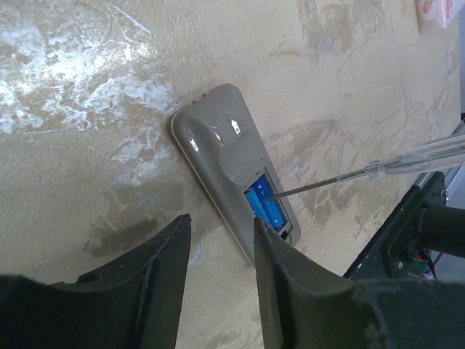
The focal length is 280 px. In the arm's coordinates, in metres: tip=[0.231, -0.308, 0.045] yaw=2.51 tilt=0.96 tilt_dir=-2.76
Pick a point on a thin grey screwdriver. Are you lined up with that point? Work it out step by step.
Thin grey screwdriver: pixel (445, 153)
Where the gripper would land if lowered vertically: (189, 212)
Offset right in the picture ~ 0.059 m
Offset up in the picture ~ 0.037 m
Picture right, in the arm's axes = (cos(yaw), sin(yaw)) = (cos(2.51), sin(2.51)) = (-0.807, 0.590)
Picture up, in the arm's axes = (-sin(yaw), cos(yaw)) = (-0.590, -0.807)
Move = offset right * picture right + offset up * picture up = 0.059 * (-0.807, 0.590) + 0.037 * (-0.590, -0.807) = (-0.069, 0.005) m
Target = tip + move = (0.231, -0.308) + (-0.069, 0.005) = (0.162, -0.303) m
Distance to move = sqrt((-0.069)**2 + 0.005**2) = 0.069 m
Lined up (within 0.02 m)? 0.069 >= 0.02, so no
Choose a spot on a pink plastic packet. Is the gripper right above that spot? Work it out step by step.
Pink plastic packet: pixel (434, 12)
Where the gripper would land if lowered vertically: (189, 212)
Offset right in the picture ~ 0.318 m
Offset up in the picture ~ 0.209 m
Picture right, in the arm's axes = (cos(yaw), sin(yaw)) = (cos(2.51), sin(2.51)) = (-0.807, 0.590)
Picture up, in the arm's axes = (-sin(yaw), cos(yaw)) = (-0.590, -0.807)
Move = offset right * picture right + offset up * picture up = 0.318 * (-0.807, 0.590) + 0.209 * (-0.590, -0.807) = (-0.380, 0.019) m
Target = tip + move = (0.231, -0.308) + (-0.380, 0.019) = (-0.149, -0.289) m
Distance to move = sqrt((-0.380)**2 + 0.019**2) = 0.380 m
Lined up (within 0.02 m)? 0.380 >= 0.02, so no
